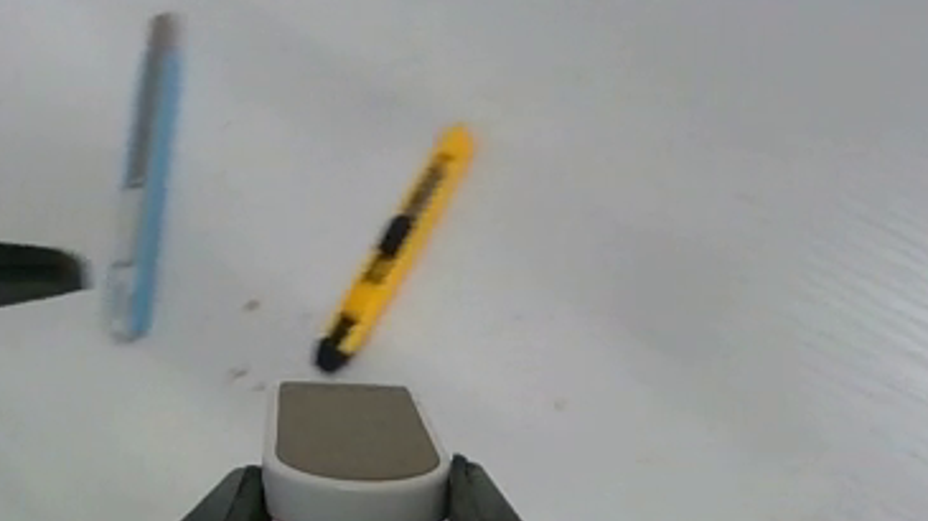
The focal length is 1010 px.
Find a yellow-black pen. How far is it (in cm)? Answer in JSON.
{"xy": [433, 186], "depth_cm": 36.7}
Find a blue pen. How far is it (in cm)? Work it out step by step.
Pixel: (133, 268)
Edge pixels: (125, 340), (163, 17)
Size in the image = √((163 - 125)² + (340 - 17)²) = 325 px
True size ≈ 14.2 cm
Depth = focal length · true size / size in the image = 1010 · 14.2 / 325 = 44.1 cm
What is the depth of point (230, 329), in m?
0.396
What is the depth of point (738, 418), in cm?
31.6
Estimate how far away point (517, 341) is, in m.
0.349
